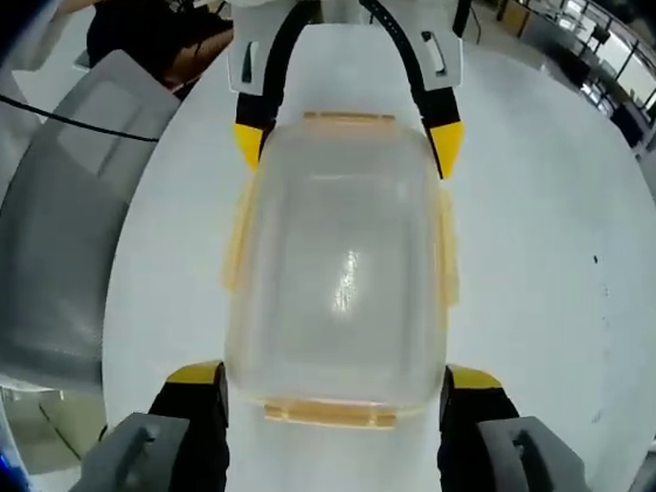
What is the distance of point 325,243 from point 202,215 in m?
0.148

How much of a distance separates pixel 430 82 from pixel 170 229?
0.249 meters

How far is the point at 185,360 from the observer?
171 millimetres

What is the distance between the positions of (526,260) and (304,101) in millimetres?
298

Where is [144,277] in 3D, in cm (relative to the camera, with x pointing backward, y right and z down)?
(-19.9, -18.6, 2.9)

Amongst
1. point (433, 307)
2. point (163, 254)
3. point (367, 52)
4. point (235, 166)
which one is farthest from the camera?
point (367, 52)

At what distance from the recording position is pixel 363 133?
0.484 feet

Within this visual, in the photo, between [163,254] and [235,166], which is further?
[235,166]

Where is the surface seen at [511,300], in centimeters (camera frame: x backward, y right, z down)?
(-17.0, 16.2, 4.6)

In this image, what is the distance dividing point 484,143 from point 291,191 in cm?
24.0

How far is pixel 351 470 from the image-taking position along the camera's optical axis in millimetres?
133

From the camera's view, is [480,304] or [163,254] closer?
[480,304]

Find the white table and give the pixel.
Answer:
(554,325)

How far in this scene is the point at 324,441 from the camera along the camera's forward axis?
0.145 metres

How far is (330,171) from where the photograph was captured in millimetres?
142

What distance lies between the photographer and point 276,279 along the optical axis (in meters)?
0.127

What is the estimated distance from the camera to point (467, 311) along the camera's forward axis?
0.171 m

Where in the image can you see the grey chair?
(57, 255)

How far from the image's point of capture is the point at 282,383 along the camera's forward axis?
0.109m
